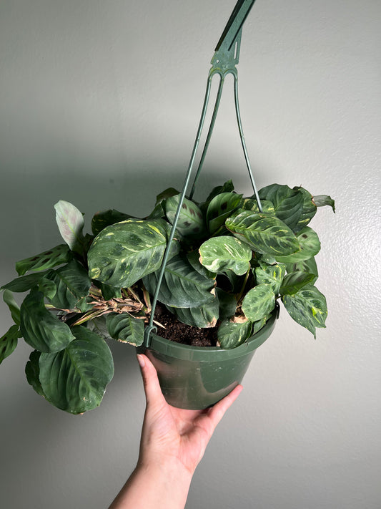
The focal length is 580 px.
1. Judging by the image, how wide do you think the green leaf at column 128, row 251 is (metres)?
0.06 m or so.
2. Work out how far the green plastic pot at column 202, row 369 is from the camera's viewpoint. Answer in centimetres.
Approximately 66 cm.
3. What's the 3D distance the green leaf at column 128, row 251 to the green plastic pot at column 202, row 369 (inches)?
It's about 7 in.
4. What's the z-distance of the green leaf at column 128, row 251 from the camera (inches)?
I'd say 23 in.
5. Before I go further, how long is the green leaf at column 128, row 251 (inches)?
4 in, roughly.
